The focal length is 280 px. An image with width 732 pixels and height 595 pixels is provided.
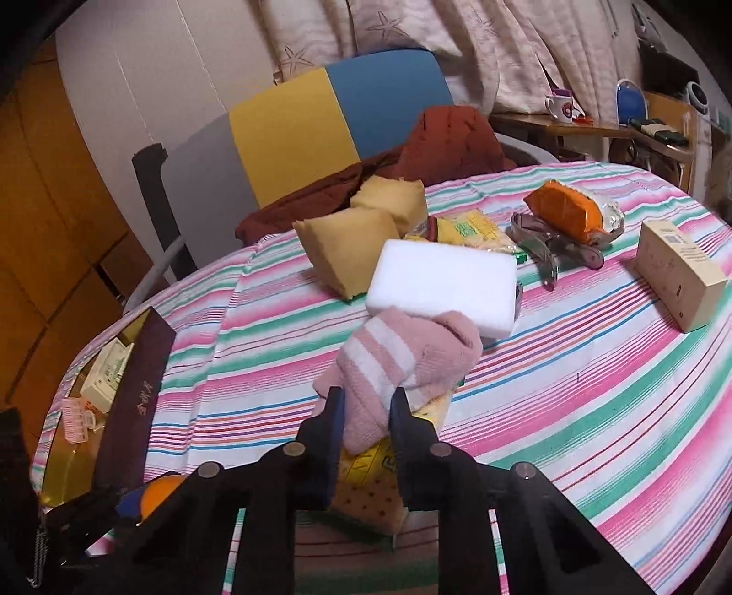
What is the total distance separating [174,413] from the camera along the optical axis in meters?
0.23

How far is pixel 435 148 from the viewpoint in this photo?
39.4 cm

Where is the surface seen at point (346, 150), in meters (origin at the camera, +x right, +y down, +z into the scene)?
(-0.058, -0.555, 0.793)

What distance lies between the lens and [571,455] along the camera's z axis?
11.0 cm

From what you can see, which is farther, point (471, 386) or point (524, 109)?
point (524, 109)

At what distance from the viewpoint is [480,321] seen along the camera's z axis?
160 mm

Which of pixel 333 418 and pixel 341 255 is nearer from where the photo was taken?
pixel 333 418

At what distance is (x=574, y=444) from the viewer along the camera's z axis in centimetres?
11.3

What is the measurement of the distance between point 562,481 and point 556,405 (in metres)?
0.05

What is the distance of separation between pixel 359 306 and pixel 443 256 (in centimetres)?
9.6

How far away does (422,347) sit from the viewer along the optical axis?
11.9 centimetres

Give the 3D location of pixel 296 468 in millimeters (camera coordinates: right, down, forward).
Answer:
(-19, 42, 71)

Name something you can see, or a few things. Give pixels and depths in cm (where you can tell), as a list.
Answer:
- white foam block [444, 284]: 17.5 cm
- orange packet [567, 211]: 19.8 cm
- dark wall [133, 389]: 21.0 cm
- wrapped yellow sponge pack [366, 490]: 11.9 cm
- cardboard box [682, 275]

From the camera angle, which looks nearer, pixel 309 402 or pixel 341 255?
pixel 309 402

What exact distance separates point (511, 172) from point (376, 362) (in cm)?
44.9

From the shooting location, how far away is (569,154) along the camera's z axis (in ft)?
2.25

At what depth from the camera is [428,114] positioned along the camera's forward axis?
40.2 centimetres

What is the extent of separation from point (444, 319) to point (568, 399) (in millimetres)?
98
